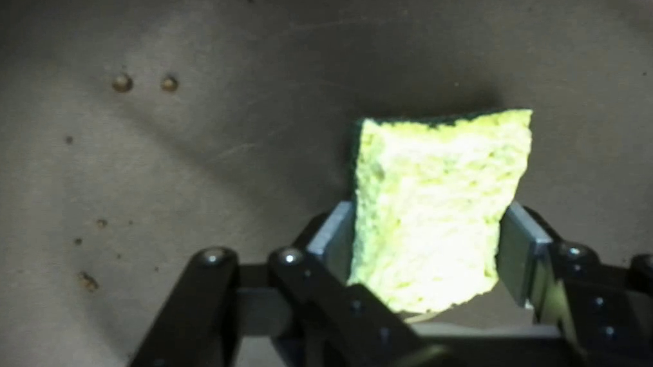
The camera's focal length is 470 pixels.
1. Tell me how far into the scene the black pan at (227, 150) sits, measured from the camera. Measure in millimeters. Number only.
148
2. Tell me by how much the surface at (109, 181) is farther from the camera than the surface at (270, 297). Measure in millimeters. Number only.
37
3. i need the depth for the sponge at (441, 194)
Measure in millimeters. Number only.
139
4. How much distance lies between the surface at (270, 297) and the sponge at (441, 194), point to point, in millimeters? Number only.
59
